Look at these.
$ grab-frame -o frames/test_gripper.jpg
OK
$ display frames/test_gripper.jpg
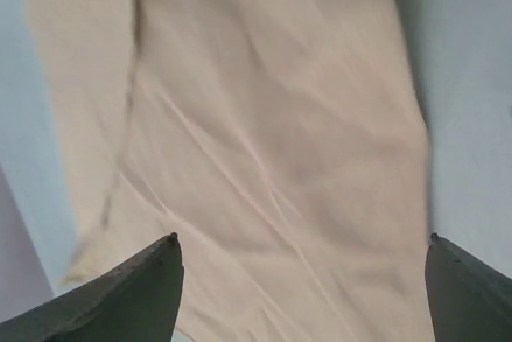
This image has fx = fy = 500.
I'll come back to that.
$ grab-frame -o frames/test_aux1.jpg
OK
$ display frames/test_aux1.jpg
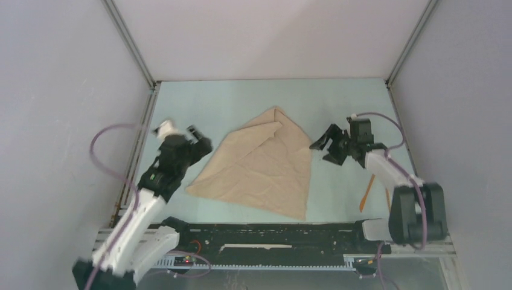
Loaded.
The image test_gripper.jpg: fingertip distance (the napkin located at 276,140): 134 mm
